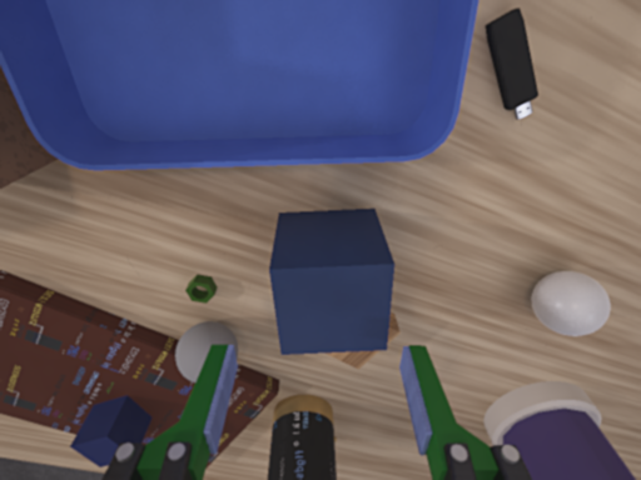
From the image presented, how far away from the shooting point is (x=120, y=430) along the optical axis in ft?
0.821

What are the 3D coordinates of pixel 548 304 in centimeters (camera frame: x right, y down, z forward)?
(13.7, 3.9, 20.8)

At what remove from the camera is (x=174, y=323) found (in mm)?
245

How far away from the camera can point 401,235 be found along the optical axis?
0.211 meters

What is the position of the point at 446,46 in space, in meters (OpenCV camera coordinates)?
(0.052, -0.079, 0.142)

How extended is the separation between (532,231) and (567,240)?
0.99 inches

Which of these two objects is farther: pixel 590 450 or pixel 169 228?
pixel 590 450

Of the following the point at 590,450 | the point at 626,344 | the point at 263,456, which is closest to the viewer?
the point at 590,450

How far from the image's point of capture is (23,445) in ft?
1.052

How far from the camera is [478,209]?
0.203m

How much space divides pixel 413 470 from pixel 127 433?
0.922ft

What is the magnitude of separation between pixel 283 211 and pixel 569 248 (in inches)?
7.13

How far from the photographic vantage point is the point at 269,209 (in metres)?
0.200

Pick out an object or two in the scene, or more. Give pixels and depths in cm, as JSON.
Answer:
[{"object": "ball", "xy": [199, 346], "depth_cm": 21.4}, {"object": "book", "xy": [99, 365], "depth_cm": 24.7}, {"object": "plug", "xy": [512, 61], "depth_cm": 15.7}, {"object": "cube", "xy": [331, 281], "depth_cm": 15.8}, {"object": "nut", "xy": [199, 293], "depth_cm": 22.7}, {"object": "block", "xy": [110, 429], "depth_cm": 24.3}]

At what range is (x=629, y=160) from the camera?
190 millimetres

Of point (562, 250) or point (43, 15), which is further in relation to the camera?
point (562, 250)

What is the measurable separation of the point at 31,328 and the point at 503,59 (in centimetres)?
31.4

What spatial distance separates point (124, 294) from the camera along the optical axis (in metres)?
0.230
